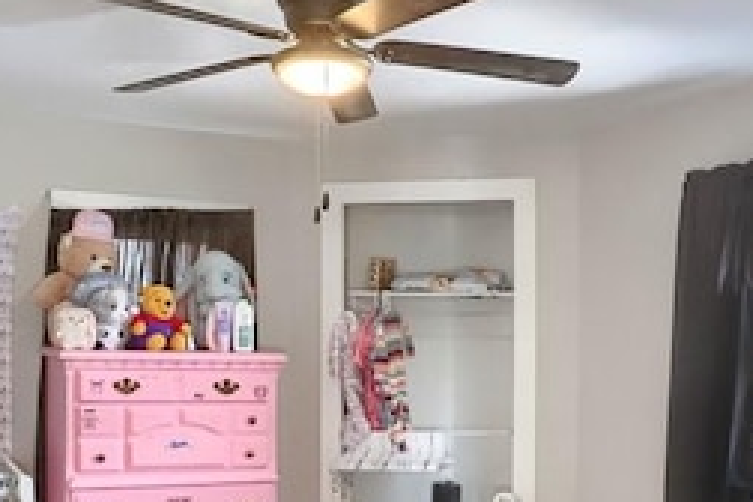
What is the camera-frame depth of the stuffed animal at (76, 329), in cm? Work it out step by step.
Edges: (45, 326), (100, 326)
Physical size across the line of sight: about 20.1 cm
Size in pixels = 100 - 45 = 55 px
Focal length: about 970 px
Depth = focal length * physical size / size in pixels = 970 * 20.1 / 55 = 354.5 cm
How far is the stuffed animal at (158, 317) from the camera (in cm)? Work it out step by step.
Edges: (158, 283), (158, 351)
Physical size across the line of sight: about 25.9 cm
Size in pixels = 351 - 283 = 68 px
Depth = focal length * physical size / size in pixels = 970 * 25.9 / 68 = 369.5 cm
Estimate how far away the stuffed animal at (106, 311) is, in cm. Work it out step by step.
Edges: (103, 266), (103, 348)
Physical size across the line of sight: about 30.5 cm
Size in pixels = 348 - 266 = 82 px
Depth = focal length * physical size / size in pixels = 970 * 30.5 / 82 = 360.8 cm
